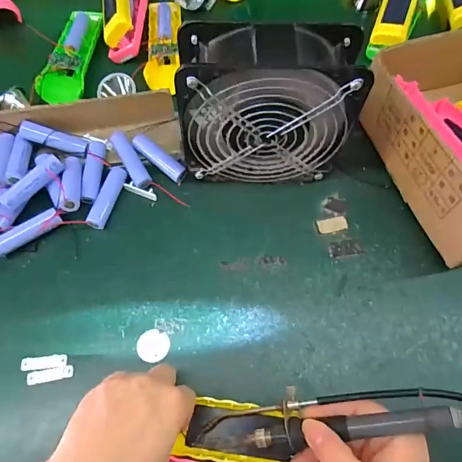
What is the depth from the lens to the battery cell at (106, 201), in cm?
39.0
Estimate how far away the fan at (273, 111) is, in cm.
35.3
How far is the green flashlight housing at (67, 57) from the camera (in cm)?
47.2
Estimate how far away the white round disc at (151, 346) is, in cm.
33.7
